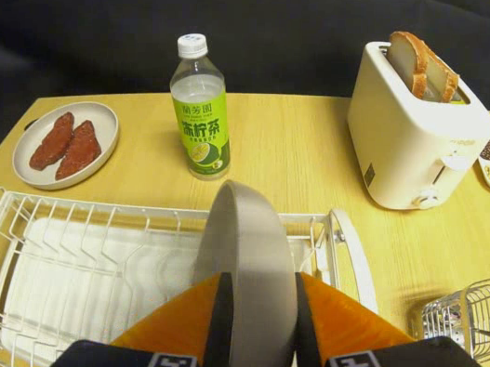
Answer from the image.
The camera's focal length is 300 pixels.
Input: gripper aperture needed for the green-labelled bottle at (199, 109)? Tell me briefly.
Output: Probably around 0.055 m.
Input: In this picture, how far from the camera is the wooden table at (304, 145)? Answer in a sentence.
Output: It's roughly 0.444 m from the lens.
